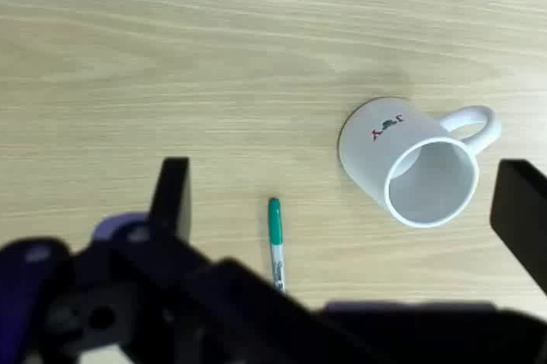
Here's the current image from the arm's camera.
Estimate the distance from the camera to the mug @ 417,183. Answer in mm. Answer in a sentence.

From the viewpoint of this photo, the mug @ 417,183 is 567mm away.

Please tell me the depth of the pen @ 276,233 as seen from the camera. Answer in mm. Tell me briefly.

The pen @ 276,233 appears at a camera distance of 583mm.

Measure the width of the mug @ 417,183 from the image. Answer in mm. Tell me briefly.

The width of the mug @ 417,183 is 125mm.

